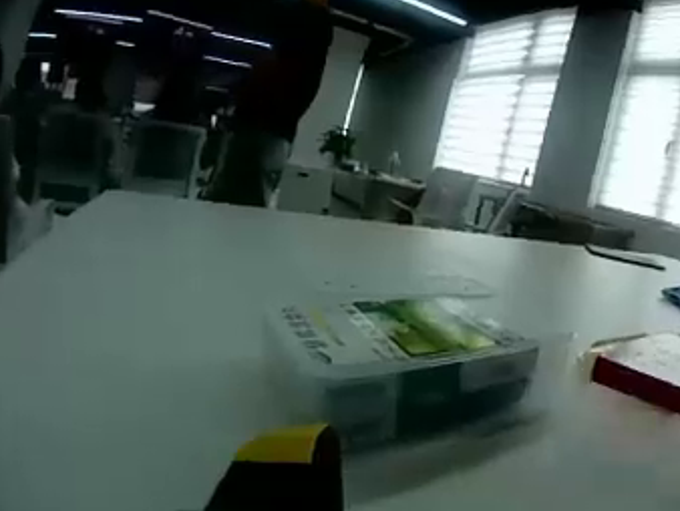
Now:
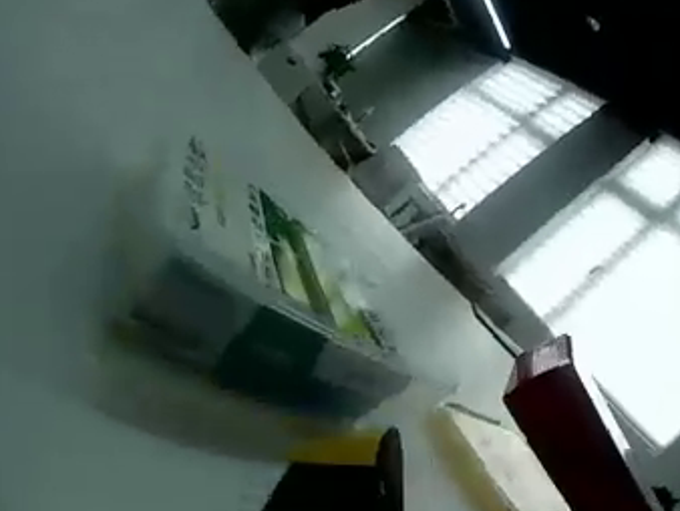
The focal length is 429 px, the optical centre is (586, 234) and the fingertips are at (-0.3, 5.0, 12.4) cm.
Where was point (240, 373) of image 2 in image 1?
[414, 424]
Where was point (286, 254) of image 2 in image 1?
[398, 328]
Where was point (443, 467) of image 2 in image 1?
[609, 395]
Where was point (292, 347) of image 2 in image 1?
[438, 384]
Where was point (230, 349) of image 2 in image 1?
[398, 414]
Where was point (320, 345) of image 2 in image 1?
[457, 369]
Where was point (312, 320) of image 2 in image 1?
[442, 358]
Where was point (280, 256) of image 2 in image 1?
[394, 333]
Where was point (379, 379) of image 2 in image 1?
[515, 364]
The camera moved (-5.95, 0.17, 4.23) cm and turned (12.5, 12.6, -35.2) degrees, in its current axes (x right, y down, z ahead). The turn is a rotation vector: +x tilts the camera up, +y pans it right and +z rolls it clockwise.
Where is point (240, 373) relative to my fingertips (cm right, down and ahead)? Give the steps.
In image 1: (414, 424)
Lens distortion: too large to triangulate
Depth ~ 15.0 cm
Right of the camera ~ -17.0 cm
Down from the camera ~ 6.8 cm
Offset = (right, down, depth) - fingertips = (-17.0, 6.8, 15.0) - (-0.3, 5.0, 12.4) = (-16.7, 1.8, 2.6) cm
Between the fingers? no
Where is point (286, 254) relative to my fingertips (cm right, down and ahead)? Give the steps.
In image 1: (398, 328)
Lens distortion: too large to triangulate
Depth ~ 20.1 cm
Right of the camera ~ -17.2 cm
Down from the camera ~ 1.2 cm
Offset = (right, down, depth) - fingertips = (-17.2, 1.2, 20.1) - (-0.3, 5.0, 12.4) = (-16.9, -3.8, 7.7) cm
Between the fingers? no
